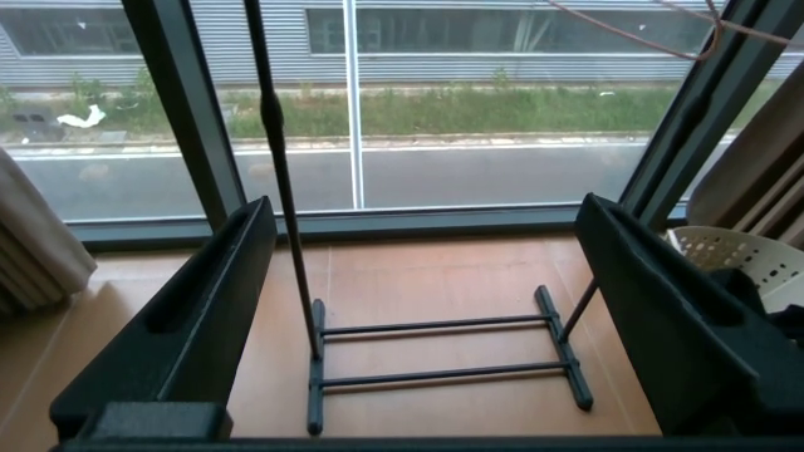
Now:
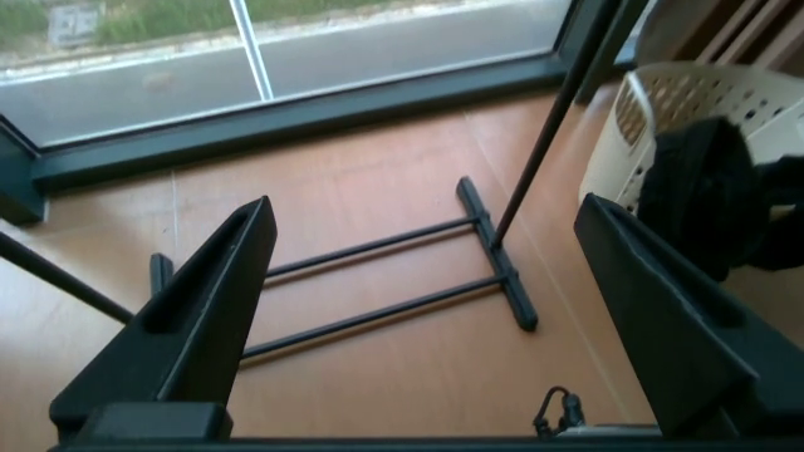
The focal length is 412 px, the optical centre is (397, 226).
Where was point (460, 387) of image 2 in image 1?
out of view
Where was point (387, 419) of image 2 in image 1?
out of view
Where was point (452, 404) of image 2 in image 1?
out of view
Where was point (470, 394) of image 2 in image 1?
out of view
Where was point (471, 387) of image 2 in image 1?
out of view
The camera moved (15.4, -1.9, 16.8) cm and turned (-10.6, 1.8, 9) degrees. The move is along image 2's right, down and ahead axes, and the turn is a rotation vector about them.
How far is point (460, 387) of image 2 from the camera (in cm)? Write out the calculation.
In image 1: out of view, so can't triangulate
Depth by eye ≈ 82.5 cm
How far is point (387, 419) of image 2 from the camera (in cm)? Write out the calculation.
In image 1: out of view, so can't triangulate
Depth by eye ≈ 79.6 cm
